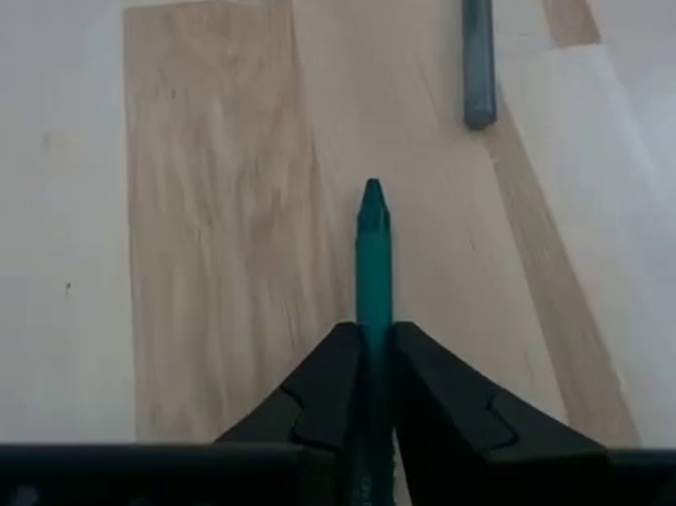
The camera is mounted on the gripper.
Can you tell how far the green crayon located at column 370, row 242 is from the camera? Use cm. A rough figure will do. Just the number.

9

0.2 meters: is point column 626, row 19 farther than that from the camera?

no

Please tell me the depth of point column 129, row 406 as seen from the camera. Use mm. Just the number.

81

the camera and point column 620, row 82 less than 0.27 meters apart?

yes

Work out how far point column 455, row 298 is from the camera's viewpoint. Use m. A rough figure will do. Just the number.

0.09

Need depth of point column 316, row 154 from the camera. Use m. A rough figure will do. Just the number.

0.10

